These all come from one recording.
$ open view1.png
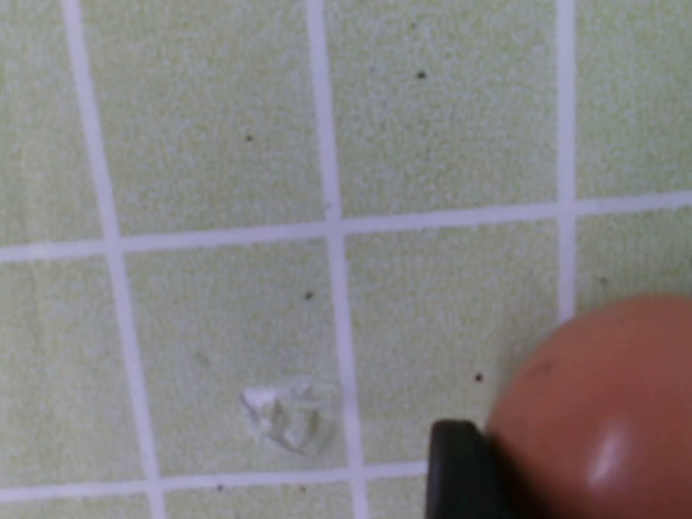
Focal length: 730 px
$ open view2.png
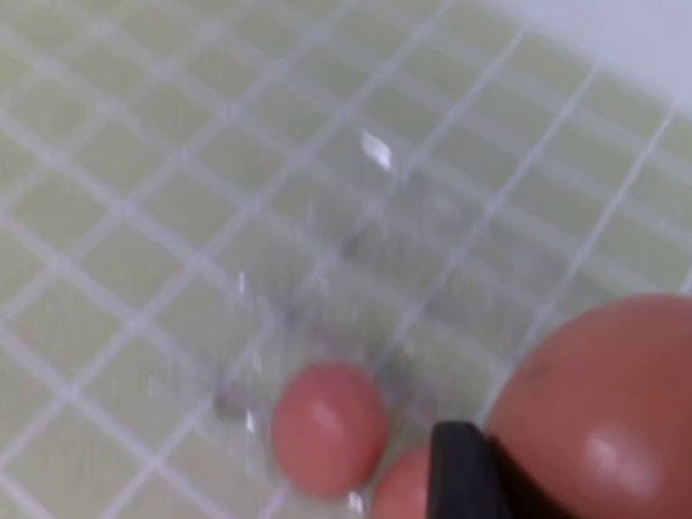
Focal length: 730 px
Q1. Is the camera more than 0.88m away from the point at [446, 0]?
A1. no

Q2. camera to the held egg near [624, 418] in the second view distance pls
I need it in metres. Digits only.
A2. 0.095

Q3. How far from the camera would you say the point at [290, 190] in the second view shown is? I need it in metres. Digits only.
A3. 0.370

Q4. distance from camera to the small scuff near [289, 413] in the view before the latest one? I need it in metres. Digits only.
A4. 0.142

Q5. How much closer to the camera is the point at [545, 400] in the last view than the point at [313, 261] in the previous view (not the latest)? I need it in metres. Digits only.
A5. 0.031

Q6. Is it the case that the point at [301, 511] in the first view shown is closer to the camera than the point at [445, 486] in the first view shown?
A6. no

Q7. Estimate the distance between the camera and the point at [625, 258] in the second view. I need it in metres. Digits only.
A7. 0.374

